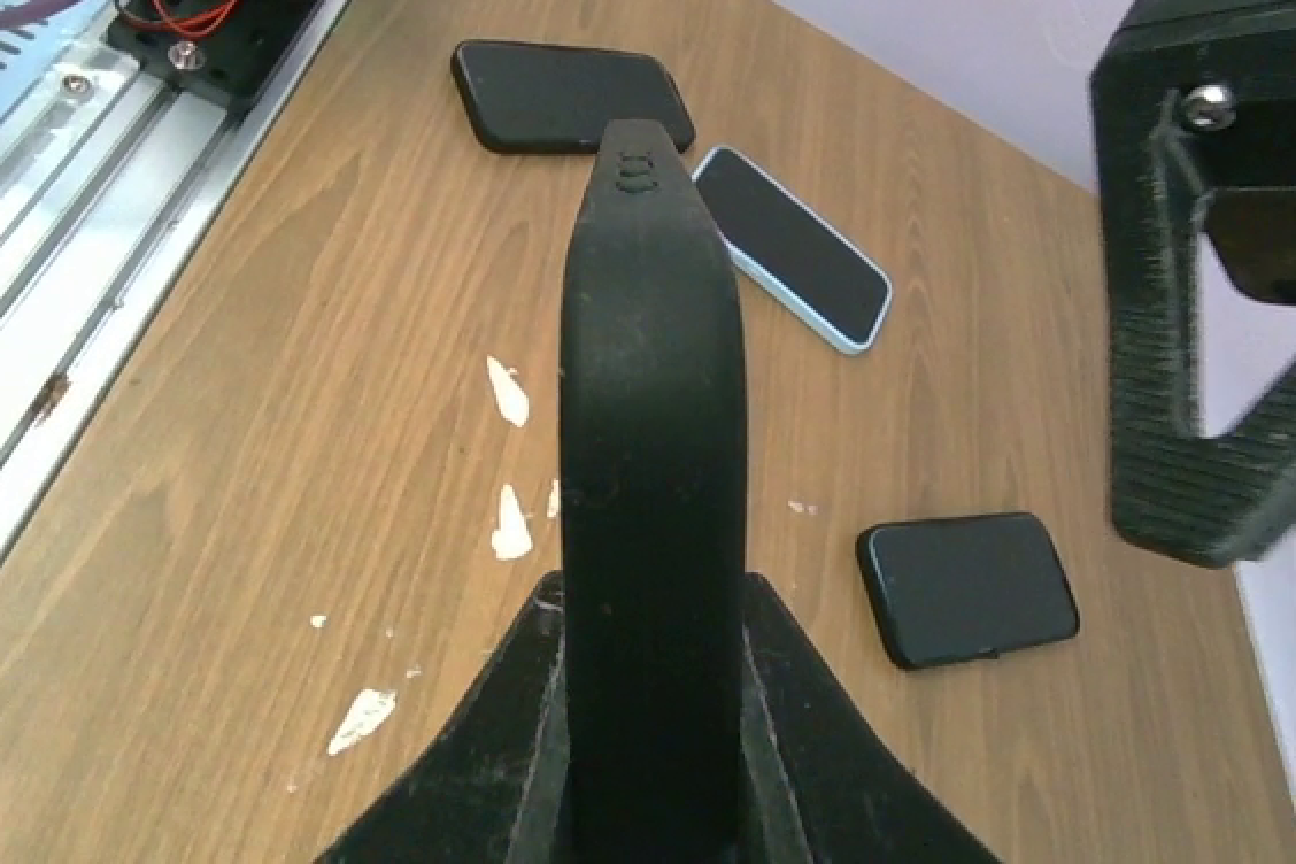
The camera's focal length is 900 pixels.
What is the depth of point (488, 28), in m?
0.551
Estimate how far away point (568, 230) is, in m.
0.499
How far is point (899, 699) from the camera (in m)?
0.451
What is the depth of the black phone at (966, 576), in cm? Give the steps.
Actual span: about 7.7 cm
Edge pixels: (957, 517), (979, 657)
Apparent span = sqrt((979 - 957)^2 + (657 - 517)^2) = 142 px
Depth = focal length * actual span / apparent span = 900 * 7.7 / 142 = 48.8 cm
